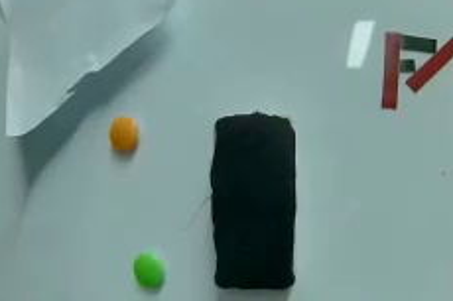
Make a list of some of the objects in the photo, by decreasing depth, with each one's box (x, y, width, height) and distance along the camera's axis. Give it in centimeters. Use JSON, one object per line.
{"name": "orange round magnet", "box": [108, 116, 32, 37], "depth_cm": 24.2}
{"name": "green round magnet", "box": [134, 252, 31, 37], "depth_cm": 23.4}
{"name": "red magnetic strip", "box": [382, 31, 20, 79], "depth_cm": 19.1}
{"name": "black magnetic strip", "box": [402, 33, 35, 20], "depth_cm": 18.7}
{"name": "black whiteboard eraser", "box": [211, 112, 84, 177], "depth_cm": 18.6}

